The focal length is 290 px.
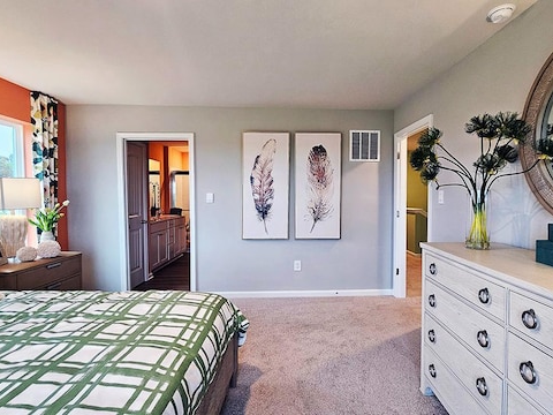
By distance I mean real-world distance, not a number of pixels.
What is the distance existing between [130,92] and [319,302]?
119 inches

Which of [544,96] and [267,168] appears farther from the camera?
[267,168]

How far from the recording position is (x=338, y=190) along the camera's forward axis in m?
3.50

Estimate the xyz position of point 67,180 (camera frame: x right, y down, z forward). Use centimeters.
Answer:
(-244, -32, 358)

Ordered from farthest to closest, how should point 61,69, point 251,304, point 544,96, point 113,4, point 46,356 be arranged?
point 251,304
point 61,69
point 113,4
point 544,96
point 46,356

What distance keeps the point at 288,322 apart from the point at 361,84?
7.78ft

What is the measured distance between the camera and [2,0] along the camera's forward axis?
1.66 meters

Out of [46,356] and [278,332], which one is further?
[278,332]

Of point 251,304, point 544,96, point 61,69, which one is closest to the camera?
point 544,96

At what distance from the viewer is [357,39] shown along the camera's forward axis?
1.92 meters

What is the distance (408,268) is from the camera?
4.88 m

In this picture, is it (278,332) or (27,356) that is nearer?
(27,356)

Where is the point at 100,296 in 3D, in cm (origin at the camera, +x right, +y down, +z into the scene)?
(-102, 53, 178)

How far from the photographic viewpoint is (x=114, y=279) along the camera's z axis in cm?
361

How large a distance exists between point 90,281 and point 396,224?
3.73 meters

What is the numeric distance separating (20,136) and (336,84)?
3207 millimetres

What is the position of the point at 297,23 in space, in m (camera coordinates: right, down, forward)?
(0.14, -1.11, 1.77)

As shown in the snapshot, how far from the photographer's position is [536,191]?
4.68 feet

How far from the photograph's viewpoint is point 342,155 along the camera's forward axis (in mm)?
3518

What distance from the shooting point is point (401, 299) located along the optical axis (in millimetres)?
3414

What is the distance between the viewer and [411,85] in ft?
8.84

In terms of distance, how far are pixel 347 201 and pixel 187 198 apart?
447cm

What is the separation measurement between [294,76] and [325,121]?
1.06 meters
